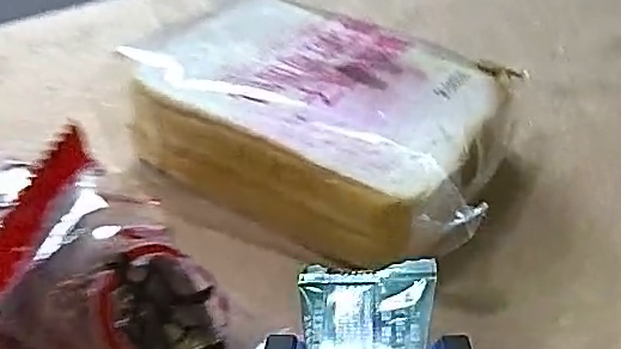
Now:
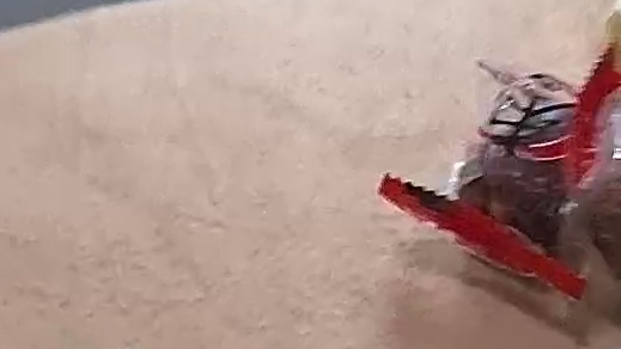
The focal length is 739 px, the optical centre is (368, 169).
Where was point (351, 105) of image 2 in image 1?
out of view
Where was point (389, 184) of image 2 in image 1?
out of view
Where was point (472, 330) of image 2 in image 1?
out of view
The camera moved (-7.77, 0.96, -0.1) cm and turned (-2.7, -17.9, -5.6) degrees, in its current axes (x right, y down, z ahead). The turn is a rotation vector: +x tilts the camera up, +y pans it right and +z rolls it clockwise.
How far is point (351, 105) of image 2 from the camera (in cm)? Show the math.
In image 1: out of view, so can't triangulate
Depth: about 24.0 cm
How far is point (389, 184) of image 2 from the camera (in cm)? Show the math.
In image 1: out of view, so can't triangulate
Depth: about 18.1 cm
